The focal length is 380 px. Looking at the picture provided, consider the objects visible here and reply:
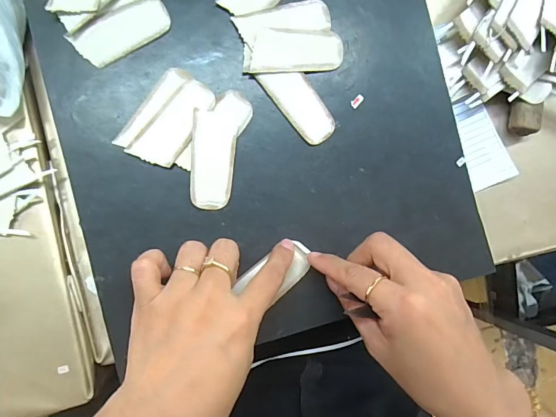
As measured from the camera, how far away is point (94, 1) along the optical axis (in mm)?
270

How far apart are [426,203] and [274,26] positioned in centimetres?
18.2

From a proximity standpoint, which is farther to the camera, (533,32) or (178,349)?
(533,32)

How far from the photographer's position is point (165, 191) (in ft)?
0.920

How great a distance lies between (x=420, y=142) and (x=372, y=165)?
0.144 ft

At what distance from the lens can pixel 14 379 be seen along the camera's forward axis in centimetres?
28.2

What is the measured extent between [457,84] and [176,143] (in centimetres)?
23.6

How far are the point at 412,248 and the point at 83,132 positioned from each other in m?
0.265

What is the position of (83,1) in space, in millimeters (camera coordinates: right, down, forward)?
(-138, -146, 268)

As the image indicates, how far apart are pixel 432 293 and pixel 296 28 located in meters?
0.211

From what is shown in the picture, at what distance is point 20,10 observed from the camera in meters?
0.277

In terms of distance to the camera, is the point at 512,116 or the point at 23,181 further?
the point at 512,116

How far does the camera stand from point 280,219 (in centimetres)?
29.1

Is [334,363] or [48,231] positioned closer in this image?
[48,231]

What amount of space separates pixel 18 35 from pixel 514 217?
1.396 ft

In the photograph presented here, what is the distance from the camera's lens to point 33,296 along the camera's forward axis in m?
0.285

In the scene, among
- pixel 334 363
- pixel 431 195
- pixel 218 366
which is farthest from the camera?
pixel 334 363

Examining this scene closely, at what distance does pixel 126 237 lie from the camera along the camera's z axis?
28.0 centimetres

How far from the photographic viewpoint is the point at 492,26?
0.966 feet

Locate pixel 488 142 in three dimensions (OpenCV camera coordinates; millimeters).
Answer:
(183, -58, 330)

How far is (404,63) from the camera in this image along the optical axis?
11.92 inches

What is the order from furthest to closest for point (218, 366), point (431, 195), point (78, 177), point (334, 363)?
point (334, 363), point (431, 195), point (78, 177), point (218, 366)

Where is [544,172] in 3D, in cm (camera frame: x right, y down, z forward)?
(23.8, -3.3, 33.8)
